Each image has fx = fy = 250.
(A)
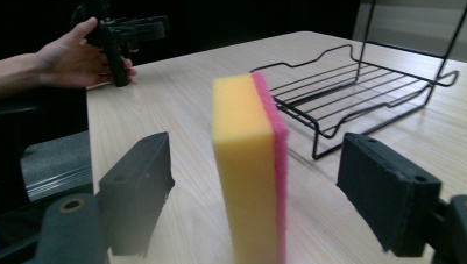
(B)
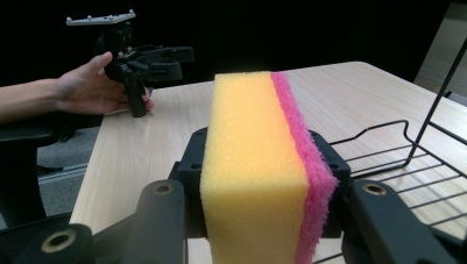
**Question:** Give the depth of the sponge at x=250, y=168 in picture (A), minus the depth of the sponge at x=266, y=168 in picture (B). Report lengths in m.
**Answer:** 0.051 m.

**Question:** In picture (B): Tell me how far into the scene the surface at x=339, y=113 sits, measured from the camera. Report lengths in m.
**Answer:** 0.419 m.

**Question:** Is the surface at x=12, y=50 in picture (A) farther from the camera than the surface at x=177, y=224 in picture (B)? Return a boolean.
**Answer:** True

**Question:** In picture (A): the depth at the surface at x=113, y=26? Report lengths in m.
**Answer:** 0.406 m.

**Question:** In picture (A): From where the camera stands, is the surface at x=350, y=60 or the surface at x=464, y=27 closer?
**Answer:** The surface at x=350, y=60.

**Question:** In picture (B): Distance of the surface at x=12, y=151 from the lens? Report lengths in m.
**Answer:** 0.389 m.

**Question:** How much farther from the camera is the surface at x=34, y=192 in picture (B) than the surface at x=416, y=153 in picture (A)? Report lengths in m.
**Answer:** 0.214 m.

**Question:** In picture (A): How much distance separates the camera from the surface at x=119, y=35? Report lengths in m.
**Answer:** 0.369 m.

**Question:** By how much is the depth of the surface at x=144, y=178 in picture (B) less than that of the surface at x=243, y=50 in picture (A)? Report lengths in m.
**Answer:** 0.293 m.

